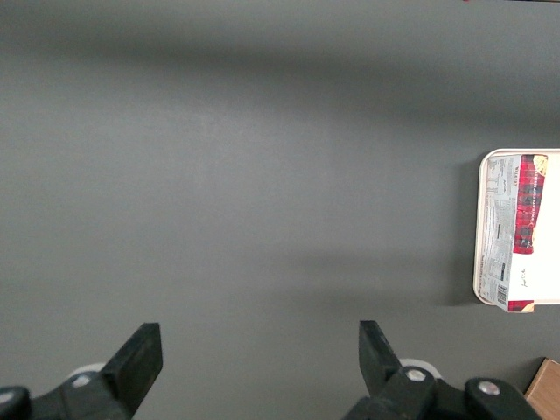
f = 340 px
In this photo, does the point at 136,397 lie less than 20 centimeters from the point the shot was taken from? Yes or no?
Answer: Yes
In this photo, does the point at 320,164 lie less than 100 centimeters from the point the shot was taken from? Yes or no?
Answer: Yes
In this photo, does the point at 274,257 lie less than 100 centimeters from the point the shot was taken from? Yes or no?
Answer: Yes
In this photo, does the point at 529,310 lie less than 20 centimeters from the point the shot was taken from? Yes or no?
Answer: No
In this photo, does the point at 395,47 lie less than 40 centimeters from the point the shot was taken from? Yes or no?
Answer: No
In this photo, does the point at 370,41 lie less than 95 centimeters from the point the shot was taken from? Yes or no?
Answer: Yes
